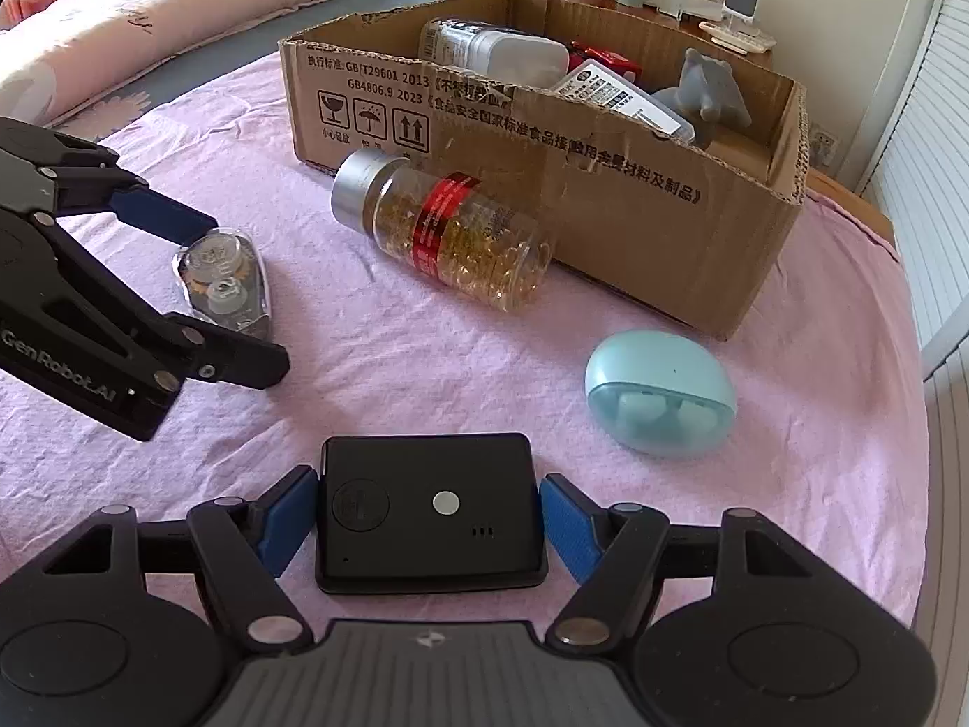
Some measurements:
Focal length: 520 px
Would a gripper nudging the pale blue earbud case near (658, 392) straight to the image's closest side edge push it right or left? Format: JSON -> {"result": "right"}
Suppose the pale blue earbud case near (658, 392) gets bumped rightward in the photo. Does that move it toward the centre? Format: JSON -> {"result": "no"}
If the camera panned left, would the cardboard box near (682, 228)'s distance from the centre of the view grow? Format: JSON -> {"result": "yes"}
